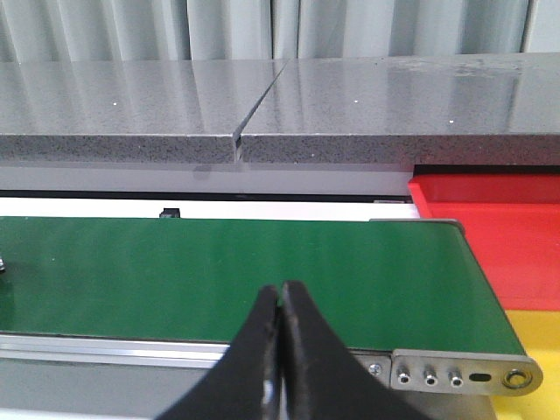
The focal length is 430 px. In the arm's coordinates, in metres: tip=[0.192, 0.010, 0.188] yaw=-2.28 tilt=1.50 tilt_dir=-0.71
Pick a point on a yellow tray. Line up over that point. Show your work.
Yellow tray: pixel (537, 328)
Spot straight below the gripper: below the image
Gap right in the image ~ 0.185 m
Gap up in the image ~ 0.168 m
Image right, in the arm's axes = (cos(yaw), sin(yaw)) = (cos(-2.28), sin(-2.28)) = (-0.651, -0.759)
Image up, in the arm's axes = (-sin(yaw), cos(yaw)) = (0.759, -0.651)
Move = gap right * image right + gap up * image up = 0.185 * (-0.651, -0.759) + 0.168 * (0.759, -0.651) = (0.007, -0.250) m
Target = tip + move = (0.192, 0.010) + (0.007, -0.250) = (0.199, -0.240) m
Length of the move = sqrt(0.007**2 + (-0.250)**2) = 0.250 m
Already lined up (within 0.02 m)? 0.250 >= 0.02, so no
